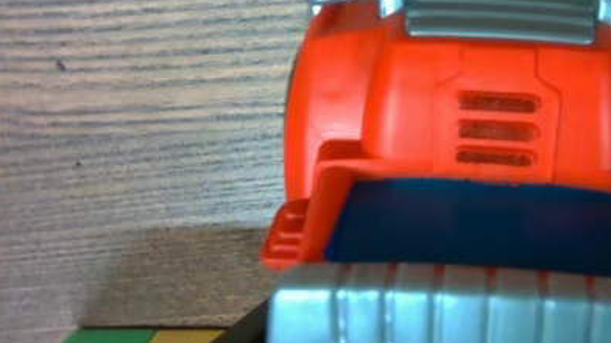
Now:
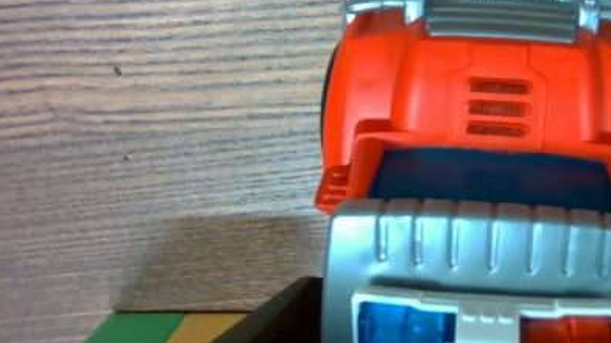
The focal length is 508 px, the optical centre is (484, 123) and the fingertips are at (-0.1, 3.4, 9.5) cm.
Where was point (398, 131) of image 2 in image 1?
[370, 158]
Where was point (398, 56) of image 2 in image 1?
[370, 62]
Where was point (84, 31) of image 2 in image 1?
[18, 21]
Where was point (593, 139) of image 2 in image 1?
out of view
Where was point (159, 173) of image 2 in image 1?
[118, 181]
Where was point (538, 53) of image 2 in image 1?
[548, 59]
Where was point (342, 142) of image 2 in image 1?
[303, 168]
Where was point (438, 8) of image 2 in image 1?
out of view
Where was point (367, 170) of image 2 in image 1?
[328, 211]
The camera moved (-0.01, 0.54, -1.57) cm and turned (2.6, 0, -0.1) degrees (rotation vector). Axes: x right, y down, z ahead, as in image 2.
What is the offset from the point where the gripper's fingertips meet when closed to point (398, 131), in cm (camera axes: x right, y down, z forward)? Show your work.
Match in image 1: (370, 158)
Lens distortion: small
Corrected for the turn = (370, 158) rotated by (-2.6, 0, 0.1) degrees = (369, 181)
Shift in y = 181 − 131 = 50 px
Pixels from centre = 181 − 123 = 58 px
Depth = (focal length × move down − pixels from centre × move ahead) ÷ shift = (508 × 0.54 − 58 × (-1.57)) ÷ 50 = (274.32 − (-91.06)) ÷ 50 = 365.38 ÷ 50 = 7.3 cm
Right of the camera = (x − centre x) × depth ÷ focal length = (398 − 484) × 7.3 ÷ 508 = -1.2 cm
Down from the camera = (y − centre y) × depth ÷ focal length = (131 − 123) × 7.3 ÷ 508 = 0.1 cm
Offset = (right, down, depth) − fingertips = (-1.2, 0.1, 7.3) − (-0.1, 3.4, 9.5) = (-1.1, -3.3, -2.2) cm
Between the fingers? no
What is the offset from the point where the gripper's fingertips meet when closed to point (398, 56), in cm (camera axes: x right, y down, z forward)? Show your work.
Match in image 1: (370, 62)
Lens distortion: small
Corrected for the turn = (370, 62) rotated by (-2.6, 0, 0.1) degrees = (371, 85)
Shift in y = 85 − 56 = 29 px
Pixels from centre = 85 − 123 = -38 px
Depth = (focal length × move down − pixels from centre × move ahead) ÷ shift = (508 × 0.54 − (-38) × (-1.57)) ÷ 29 = (274.32 − 59.66) ÷ 29 = 214.66 ÷ 29 = 7.4 cm
Right of the camera = (x − centre x) × depth ÷ focal length = (398 − 484) × 7.4 ÷ 508 = -1.3 cm
Down from the camera = (y − centre y) × depth ÷ focal length = (56 − 123) × 7.4 ÷ 508 = -1.0 cm
Offset = (right, down, depth) − fingertips = (-1.3, -1.0, 7.4) − (-0.1, 3.4, 9.5) = (-1.2, -4.4, -2.1) cm
Between the fingers? no
